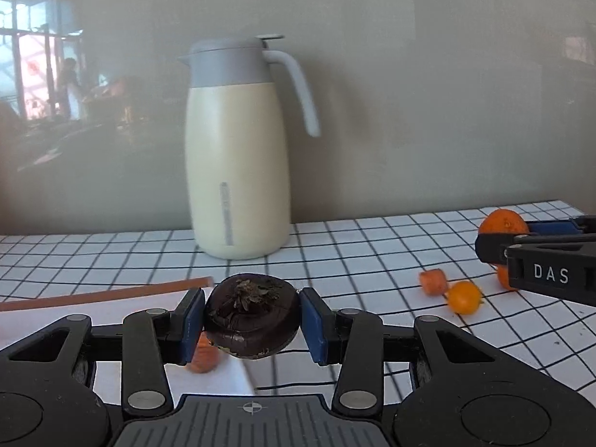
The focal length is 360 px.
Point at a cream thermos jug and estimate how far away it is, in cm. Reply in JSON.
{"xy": [238, 174], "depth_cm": 42.4}
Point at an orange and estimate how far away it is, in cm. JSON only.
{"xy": [463, 297], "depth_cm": 30.6}
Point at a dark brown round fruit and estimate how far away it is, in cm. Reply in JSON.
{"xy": [251, 312], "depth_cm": 13.1}
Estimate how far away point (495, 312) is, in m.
0.307
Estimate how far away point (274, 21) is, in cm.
49.6
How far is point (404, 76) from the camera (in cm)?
52.0
